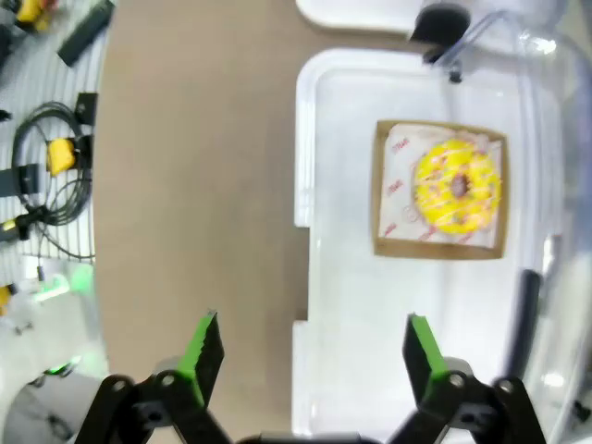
farther from lens, the point at (497, 76) or the point at (114, 140):
the point at (114, 140)
the point at (509, 136) depth estimate:
314 millimetres
the point at (575, 285) depth (from camera):
307 millimetres
lens-to-point at (300, 40) distance:
331 millimetres
real distance the point at (300, 40) to the point at (114, 140):
248 millimetres
